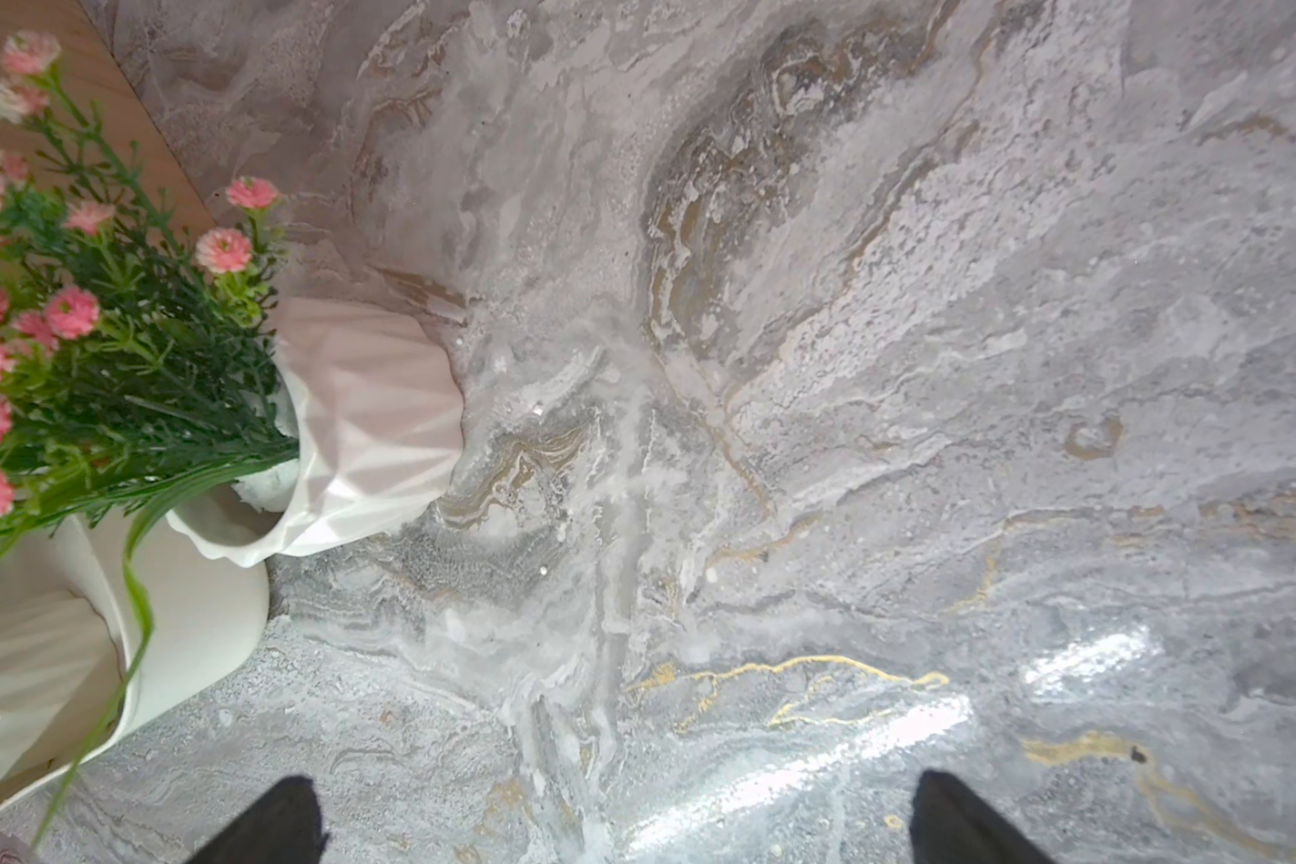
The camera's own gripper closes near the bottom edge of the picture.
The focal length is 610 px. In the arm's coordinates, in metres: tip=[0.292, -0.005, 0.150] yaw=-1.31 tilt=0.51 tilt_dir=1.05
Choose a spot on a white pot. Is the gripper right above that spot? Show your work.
White pot: at (372, 387)
Where the gripper would land: (751, 569)
Gap right in the image: about -0.124 m
Gap up in the image: about 0.061 m
Image right, in the arm's axes = (cos(yaw), sin(yaw)) = (cos(-1.31), sin(-1.31)) = (0.258, -0.966)
Image up, in the arm's axes = (-sin(yaw), cos(yaw)) = (0.966, 0.258)
Move = gap right * image right + gap up * image up = -0.124 * (0.258, -0.966) + 0.061 * (0.966, 0.258) = (0.027, 0.136) m
Target = tip + move = (0.292, -0.005) + (0.027, 0.136) = (0.319, 0.131) m
Distance to move = sqrt(0.027^2 + 0.136^2) = 0.139 m
Lined up (within 0.02 m)? 0.139 >= 0.02, so no
